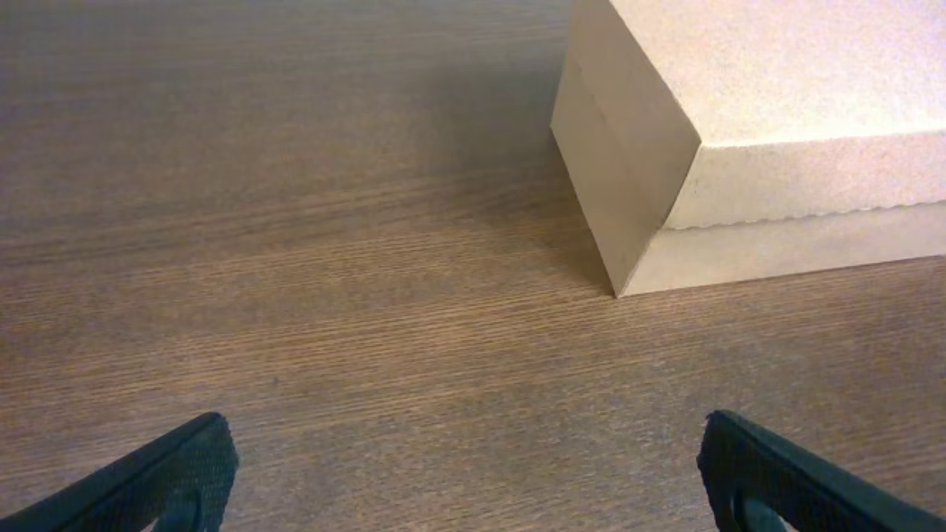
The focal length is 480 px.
Q1. How far the fingers are from the box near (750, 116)?
A1. 14.7 cm

